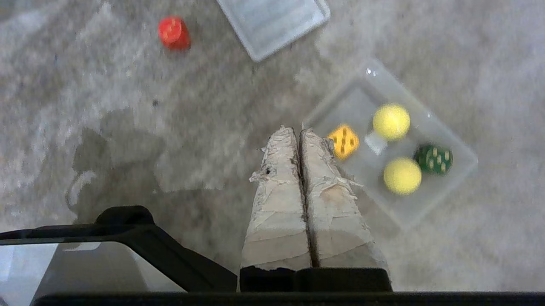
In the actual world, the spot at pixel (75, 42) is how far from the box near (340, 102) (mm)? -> Estimated: 595 mm.
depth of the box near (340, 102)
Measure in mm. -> Its depth is about 558 mm.
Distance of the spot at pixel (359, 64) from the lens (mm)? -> The camera is 557 mm from the spot at pixel (359, 64).
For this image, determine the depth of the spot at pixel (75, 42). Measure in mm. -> Estimated at 599 mm.
